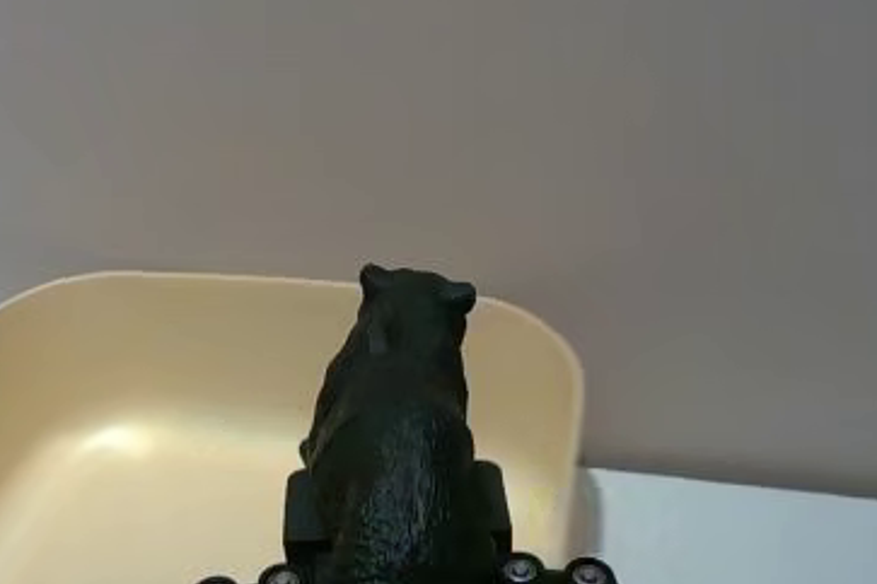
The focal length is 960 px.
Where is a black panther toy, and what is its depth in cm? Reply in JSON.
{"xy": [387, 425], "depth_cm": 15.8}
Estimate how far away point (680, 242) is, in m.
0.316
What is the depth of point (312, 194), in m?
0.342
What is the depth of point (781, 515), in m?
0.357
